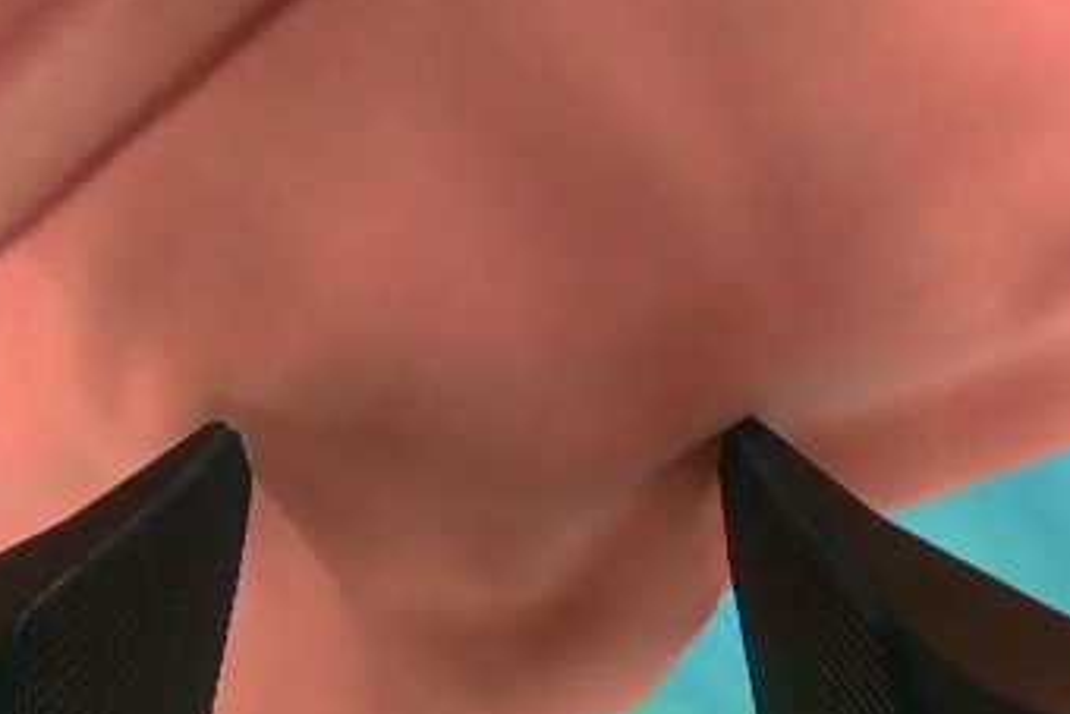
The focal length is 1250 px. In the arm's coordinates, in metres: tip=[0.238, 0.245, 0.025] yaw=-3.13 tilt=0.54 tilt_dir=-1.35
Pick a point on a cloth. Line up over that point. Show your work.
Cloth: pixel (454, 1)
Going straight down, the gripper lands at: (479, 453)
Error right in the image: about -0.001 m
Error up in the image: about 0.053 m
Image right, in the arm's axes = (cos(yaw), sin(yaw)) = (cos(-3.13), sin(-3.13)) = (-1.000, -0.012)
Image up, in the arm's axes = (-sin(yaw), cos(yaw)) = (0.012, -1.000)
Move = error right * image right + error up * image up = -0.001 * (-1.000, -0.012) + 0.053 * (0.012, -1.000) = (0.002, -0.053) m
New position = tip + move = (0.238, 0.245) + (0.002, -0.053) = (0.240, 0.192) m
Distance to move = sqrt(0.002^2 + (-0.053)^2) = 0.053 m
Lined up already (within 0.02 m)? 0.053 >= 0.02, so no
